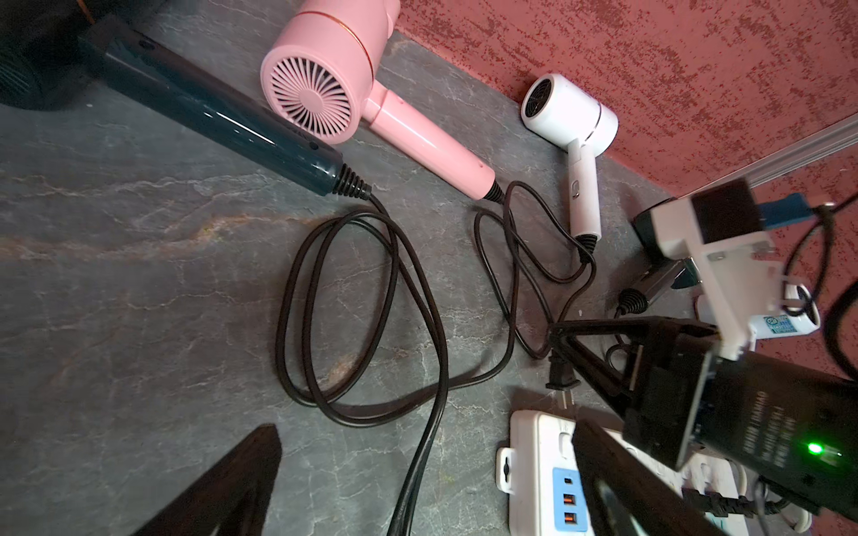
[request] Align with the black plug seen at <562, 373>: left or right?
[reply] right
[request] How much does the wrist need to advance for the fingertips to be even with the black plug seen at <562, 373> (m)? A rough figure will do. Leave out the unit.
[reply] 0.13
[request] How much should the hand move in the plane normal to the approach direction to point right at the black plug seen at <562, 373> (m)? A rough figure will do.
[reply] 0.12 to the right, then 0.11 down
